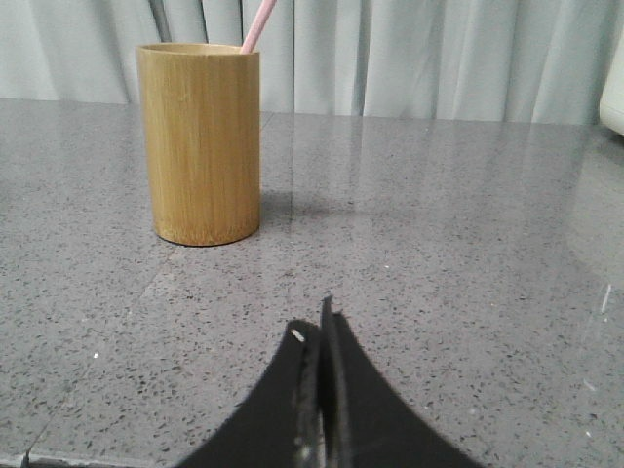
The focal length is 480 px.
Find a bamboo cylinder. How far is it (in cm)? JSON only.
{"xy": [200, 142], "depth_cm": 31.3}
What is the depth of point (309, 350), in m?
0.095
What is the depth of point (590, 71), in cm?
67.9
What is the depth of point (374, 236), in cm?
36.6
